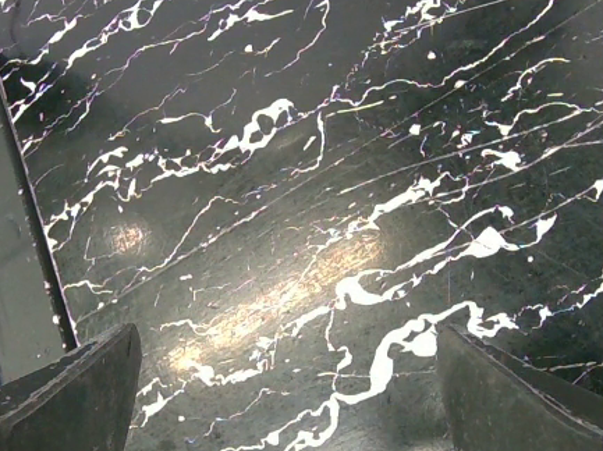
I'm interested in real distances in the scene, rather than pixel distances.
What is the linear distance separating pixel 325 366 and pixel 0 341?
9.45 inches

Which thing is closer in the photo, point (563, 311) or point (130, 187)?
point (563, 311)

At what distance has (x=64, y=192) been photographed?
1.321 ft

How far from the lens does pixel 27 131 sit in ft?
1.434

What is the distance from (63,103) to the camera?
43.2 cm

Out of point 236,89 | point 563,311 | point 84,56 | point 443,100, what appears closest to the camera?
point 563,311

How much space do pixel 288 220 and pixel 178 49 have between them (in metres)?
0.168

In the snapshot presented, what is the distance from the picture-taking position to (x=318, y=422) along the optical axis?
0.288 m

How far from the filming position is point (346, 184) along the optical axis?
1.075ft

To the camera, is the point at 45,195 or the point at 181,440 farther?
the point at 45,195

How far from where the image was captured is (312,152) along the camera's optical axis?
0.342 m

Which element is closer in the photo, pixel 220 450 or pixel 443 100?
pixel 220 450

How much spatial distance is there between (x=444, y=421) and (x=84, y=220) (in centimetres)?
27.7

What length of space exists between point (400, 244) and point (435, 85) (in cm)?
9.9

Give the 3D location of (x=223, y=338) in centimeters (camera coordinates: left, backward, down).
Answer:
(4.7, -32.2, 6.8)

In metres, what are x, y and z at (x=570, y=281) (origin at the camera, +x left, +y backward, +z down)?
(-0.133, -0.269, 0.028)

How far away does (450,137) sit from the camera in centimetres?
31.5

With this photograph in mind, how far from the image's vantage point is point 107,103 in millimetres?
415

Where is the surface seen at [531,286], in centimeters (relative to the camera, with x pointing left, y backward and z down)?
(-11.6, -27.5, 3.1)

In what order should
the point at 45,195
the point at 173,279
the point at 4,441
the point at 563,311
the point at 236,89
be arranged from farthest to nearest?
the point at 45,195, the point at 236,89, the point at 173,279, the point at 563,311, the point at 4,441

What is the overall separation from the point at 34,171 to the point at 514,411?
413 mm

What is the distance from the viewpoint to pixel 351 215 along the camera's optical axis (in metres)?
0.320

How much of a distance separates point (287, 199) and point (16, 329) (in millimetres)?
216
